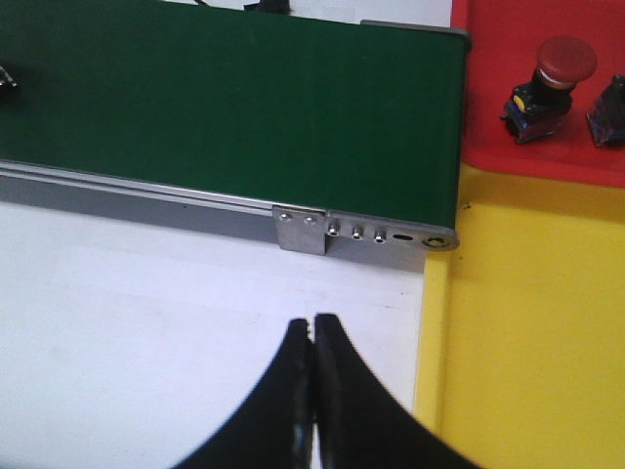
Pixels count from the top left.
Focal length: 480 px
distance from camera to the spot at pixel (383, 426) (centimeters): 7
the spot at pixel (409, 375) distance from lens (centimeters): 31
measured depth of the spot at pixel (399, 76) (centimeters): 32
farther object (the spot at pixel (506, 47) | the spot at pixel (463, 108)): spot at pixel (506, 47)
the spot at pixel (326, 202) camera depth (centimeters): 29
